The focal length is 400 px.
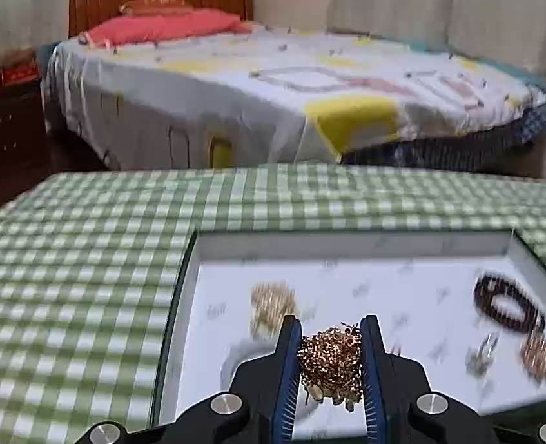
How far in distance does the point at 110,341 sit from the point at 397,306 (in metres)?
0.24

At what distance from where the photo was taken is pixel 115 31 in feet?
5.86

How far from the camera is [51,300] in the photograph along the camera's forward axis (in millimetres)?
319

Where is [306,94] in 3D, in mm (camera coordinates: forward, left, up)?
(684, -56, 227)

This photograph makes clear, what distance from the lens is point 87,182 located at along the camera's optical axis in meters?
0.57

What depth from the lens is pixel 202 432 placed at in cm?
7.1

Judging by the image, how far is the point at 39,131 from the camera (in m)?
1.78

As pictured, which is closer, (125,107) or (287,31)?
(125,107)

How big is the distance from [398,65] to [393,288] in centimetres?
107.5

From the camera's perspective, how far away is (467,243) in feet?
1.21

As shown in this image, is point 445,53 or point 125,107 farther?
point 445,53

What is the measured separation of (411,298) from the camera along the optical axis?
1.065 feet

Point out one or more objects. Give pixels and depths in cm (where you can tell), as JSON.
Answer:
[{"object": "bed", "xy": [292, 92], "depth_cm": 69.7}, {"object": "green checked cloth", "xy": [28, 305], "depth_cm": 31.0}, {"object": "bunched gold chain", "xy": [331, 366]}, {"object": "nightstand", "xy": [6, 124], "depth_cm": 163.9}, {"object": "white tray", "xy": [357, 244], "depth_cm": 36.6}]

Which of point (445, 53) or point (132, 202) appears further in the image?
point (445, 53)

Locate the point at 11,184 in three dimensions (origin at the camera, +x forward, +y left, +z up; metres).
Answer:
(1.679, 1.330, 0.192)

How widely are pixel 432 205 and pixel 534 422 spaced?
29.6cm

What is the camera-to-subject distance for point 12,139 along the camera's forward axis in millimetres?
1693

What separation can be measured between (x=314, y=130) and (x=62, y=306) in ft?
1.43
